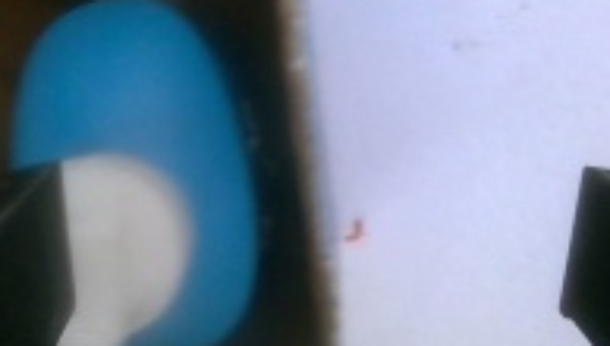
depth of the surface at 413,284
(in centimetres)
32.2 centimeters
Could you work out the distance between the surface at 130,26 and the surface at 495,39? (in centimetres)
19.0 centimeters
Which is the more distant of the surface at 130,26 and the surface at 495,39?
the surface at 495,39
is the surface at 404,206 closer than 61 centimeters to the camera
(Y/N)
Y
